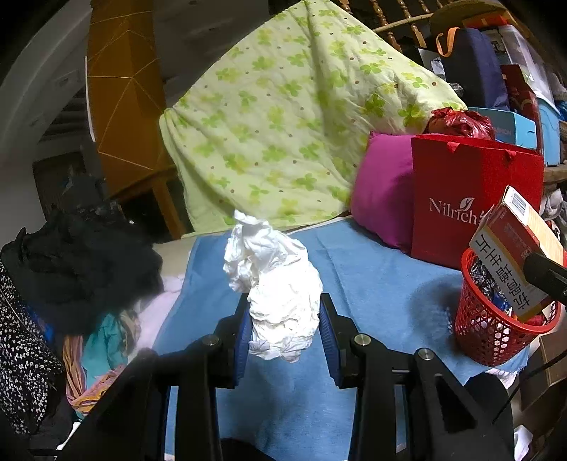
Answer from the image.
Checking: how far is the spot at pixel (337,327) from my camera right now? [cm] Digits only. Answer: 8.9
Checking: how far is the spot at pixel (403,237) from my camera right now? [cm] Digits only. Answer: 56.4
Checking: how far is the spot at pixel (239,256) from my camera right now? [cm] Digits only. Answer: 10.1
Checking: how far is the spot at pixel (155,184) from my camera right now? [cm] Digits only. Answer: 96.3
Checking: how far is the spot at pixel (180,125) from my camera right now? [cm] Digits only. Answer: 101.0
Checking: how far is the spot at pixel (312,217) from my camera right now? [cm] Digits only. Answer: 101.2
